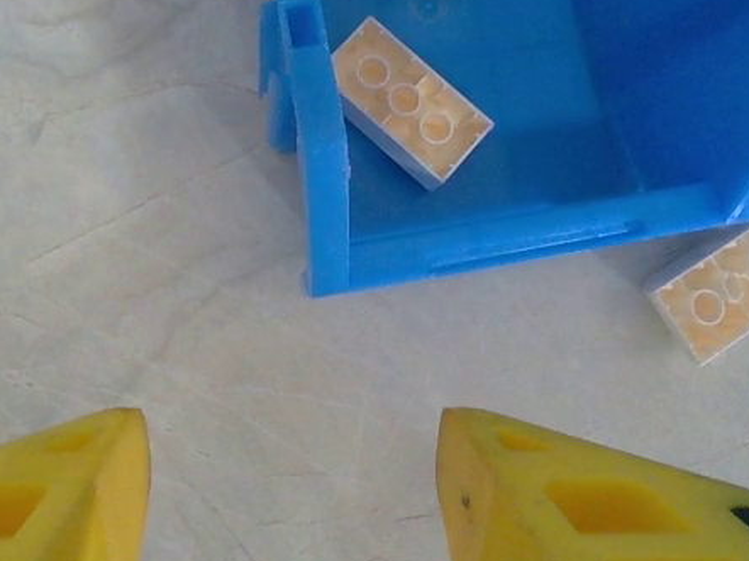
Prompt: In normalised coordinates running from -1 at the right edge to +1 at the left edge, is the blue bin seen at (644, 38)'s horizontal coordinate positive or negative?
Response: Negative

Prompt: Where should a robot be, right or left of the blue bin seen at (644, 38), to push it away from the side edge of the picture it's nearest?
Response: Right

